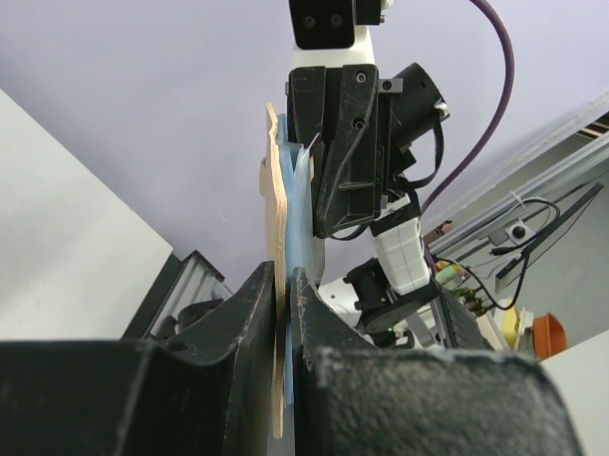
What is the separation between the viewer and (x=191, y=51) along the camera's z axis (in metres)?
0.685

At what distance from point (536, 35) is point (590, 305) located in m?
2.716

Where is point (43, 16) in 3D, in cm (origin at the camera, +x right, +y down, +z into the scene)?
(-44.0, -35.7, 64.6)

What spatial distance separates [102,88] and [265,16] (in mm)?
322

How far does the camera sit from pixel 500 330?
2.738 metres

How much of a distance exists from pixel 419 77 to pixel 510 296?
52.1 centimetres

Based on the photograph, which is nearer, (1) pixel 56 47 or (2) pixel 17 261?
(2) pixel 17 261

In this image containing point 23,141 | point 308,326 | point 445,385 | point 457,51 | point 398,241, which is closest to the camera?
point 445,385

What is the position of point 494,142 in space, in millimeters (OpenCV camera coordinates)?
(390, -174, 805)

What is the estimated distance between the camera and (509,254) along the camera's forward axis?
65.6 cm

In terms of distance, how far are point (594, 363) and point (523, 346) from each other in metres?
0.451

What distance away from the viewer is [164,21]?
662mm

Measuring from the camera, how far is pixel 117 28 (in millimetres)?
662

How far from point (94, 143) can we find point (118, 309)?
0.345 metres

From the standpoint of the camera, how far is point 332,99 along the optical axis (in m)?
0.259

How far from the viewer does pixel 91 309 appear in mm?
553

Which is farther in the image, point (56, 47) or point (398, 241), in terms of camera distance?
point (56, 47)

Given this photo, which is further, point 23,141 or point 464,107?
point 464,107

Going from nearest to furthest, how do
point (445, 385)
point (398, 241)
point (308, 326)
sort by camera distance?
point (445, 385), point (308, 326), point (398, 241)

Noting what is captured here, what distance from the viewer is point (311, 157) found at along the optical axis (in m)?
0.231

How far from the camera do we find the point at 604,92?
2.542 feet

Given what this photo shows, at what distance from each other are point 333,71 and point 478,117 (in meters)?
0.623

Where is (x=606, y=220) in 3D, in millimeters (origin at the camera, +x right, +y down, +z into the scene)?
(2418, -59, 3147)
